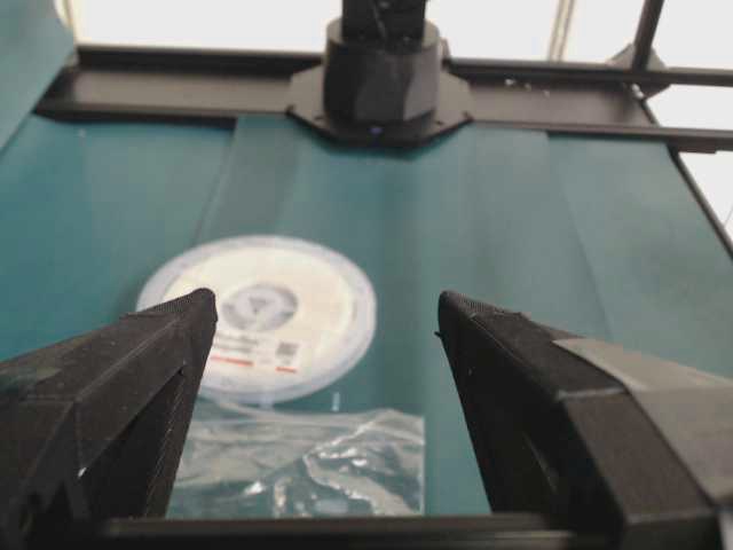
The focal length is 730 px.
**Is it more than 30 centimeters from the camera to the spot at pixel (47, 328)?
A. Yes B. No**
A.

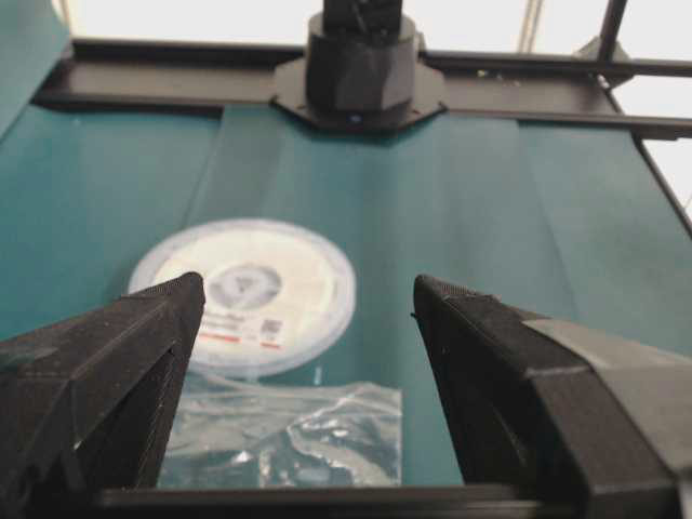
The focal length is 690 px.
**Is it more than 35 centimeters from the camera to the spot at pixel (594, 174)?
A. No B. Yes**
B.

